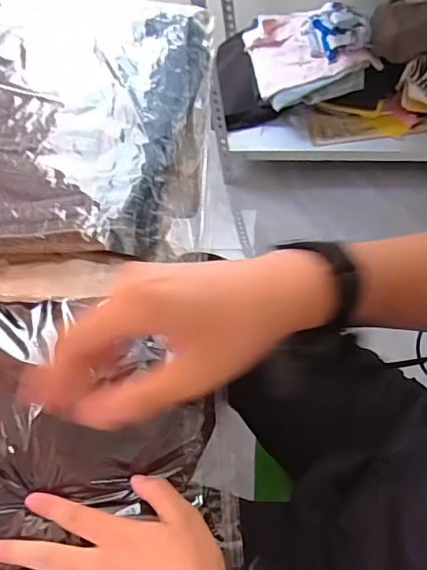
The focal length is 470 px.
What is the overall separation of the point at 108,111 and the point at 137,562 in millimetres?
425

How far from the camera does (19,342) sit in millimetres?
392

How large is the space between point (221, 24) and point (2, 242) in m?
1.287

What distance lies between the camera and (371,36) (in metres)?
1.287

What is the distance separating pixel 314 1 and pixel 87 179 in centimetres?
120.4

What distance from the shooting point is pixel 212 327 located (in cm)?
24.3

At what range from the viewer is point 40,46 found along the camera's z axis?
580 mm

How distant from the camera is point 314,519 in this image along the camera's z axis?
1.527 feet

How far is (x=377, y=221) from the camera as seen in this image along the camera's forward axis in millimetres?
1376

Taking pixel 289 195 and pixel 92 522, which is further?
pixel 289 195

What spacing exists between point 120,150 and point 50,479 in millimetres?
311

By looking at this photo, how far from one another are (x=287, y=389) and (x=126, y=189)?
27.0 cm

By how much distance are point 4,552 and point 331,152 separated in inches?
50.46

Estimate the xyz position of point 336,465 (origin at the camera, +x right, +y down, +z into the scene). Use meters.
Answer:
(0.143, 0.210, 0.494)

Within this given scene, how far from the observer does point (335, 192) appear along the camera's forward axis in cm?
138.3

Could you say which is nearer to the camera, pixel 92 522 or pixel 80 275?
pixel 92 522

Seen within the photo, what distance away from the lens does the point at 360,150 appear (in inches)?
53.61

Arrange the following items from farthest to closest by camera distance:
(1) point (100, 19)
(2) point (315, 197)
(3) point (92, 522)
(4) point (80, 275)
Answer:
(2) point (315, 197) → (1) point (100, 19) → (4) point (80, 275) → (3) point (92, 522)

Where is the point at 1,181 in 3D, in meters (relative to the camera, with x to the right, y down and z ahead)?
(-0.187, -0.085, 0.499)

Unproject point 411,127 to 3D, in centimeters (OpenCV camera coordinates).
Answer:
(59.7, -44.6, 140.0)

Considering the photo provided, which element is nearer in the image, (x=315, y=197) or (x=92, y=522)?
(x=92, y=522)

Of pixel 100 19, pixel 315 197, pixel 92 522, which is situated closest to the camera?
pixel 92 522

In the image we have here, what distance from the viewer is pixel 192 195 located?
550mm
